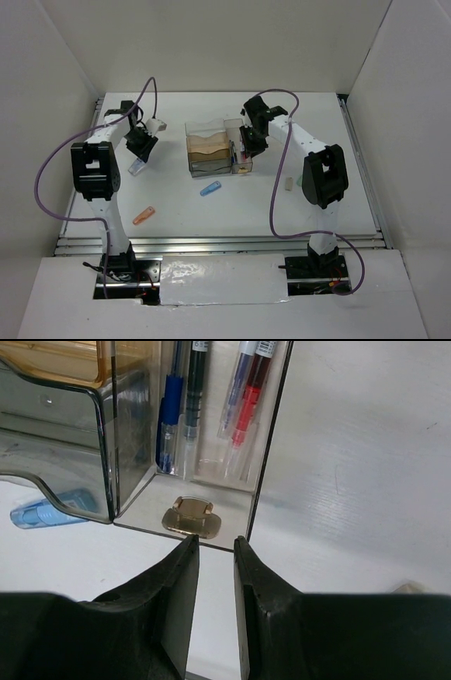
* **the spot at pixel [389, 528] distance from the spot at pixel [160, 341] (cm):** 19.8
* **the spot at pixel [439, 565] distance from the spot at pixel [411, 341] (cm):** 16.1
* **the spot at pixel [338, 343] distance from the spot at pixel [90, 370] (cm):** 15.3
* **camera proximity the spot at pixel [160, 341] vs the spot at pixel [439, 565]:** spot at pixel [160, 341]
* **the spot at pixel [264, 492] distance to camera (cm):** 22.2
